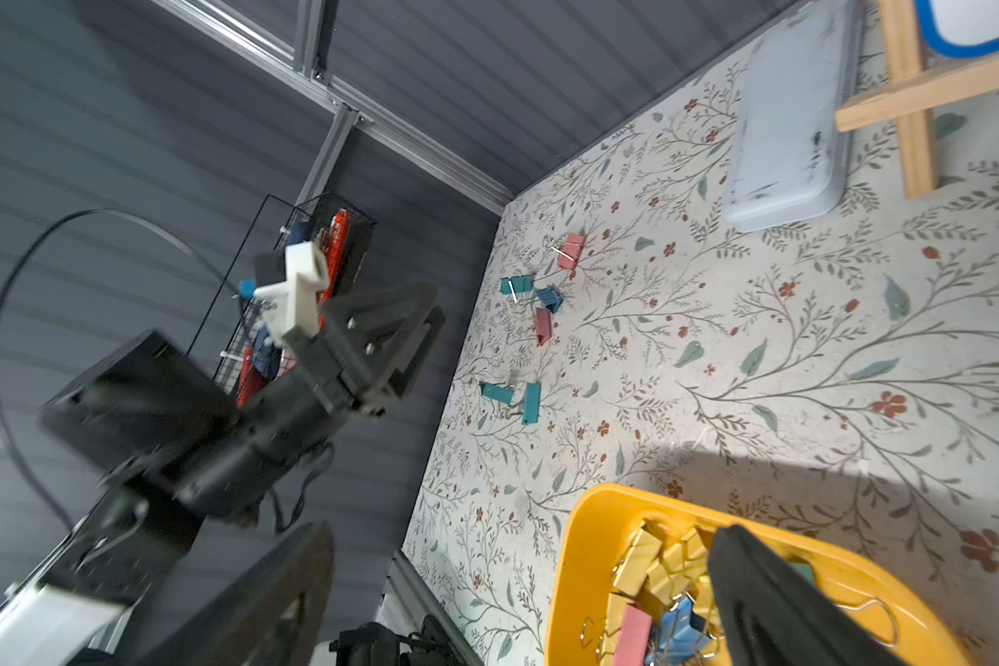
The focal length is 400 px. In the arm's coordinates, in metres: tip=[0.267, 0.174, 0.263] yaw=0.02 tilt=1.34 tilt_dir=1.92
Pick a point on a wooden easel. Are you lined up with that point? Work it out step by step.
Wooden easel: at (921, 89)
Spot straight below the gripper: (912, 625)
Offset right in the picture: about 0.140 m
Offset up in the picture: about 0.206 m
Picture right, in the arm's axes = (cos(yaw), sin(yaw)) = (cos(0.02), sin(0.02)) = (1.000, 0.020)
Picture up, in the arm's axes = (-sin(yaw), cos(yaw)) = (-0.020, 1.000)
Move = offset right * picture right + offset up * picture up = 0.140 * (1.000, 0.020) + 0.206 * (-0.020, 1.000) = (0.136, 0.209) m
Target = tip + move = (0.267, 0.174) + (0.136, 0.209) = (0.403, 0.383) m
Distance to move = sqrt(0.136^2 + 0.209^2) = 0.249 m
Lined up (within 0.02 m)? 0.249 >= 0.02, so no
